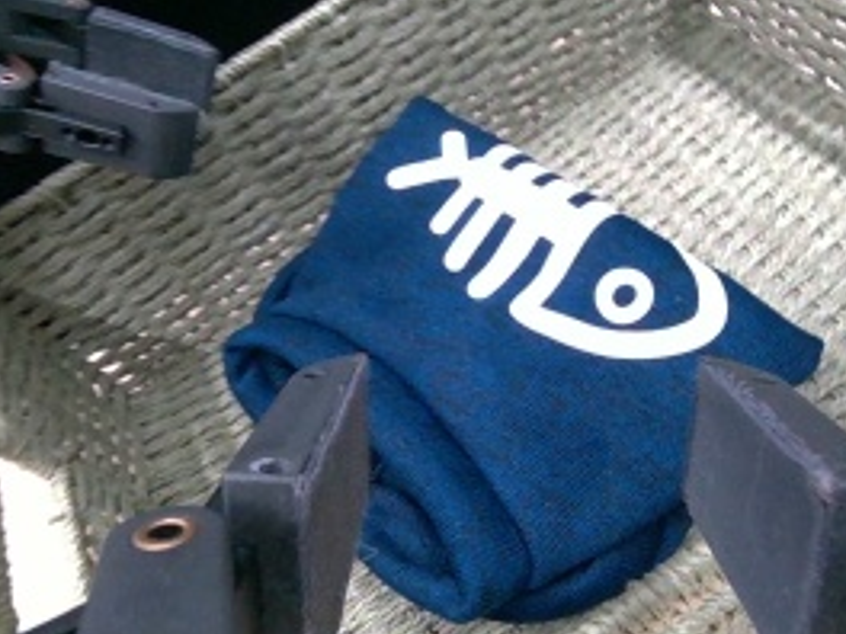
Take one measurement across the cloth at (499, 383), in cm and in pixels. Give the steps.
Physical span ≈ 15.6 cm
Edges: (367, 565), (623, 216)
Apparent span = √((623 - 367)² + (565 - 216)²) = 433 px
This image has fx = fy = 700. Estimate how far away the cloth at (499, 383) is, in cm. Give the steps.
Distance from the camera = focal length × physical span / apparent span = 700 × 15.6 / 433 = 25.2 cm
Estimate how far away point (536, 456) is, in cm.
23.1
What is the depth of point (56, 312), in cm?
30.8
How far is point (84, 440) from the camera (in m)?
0.292
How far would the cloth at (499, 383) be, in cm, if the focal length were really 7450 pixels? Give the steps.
Distance from the camera = focal length × physical span / apparent span = 7450 × 15.6 / 433 = 268.4 cm
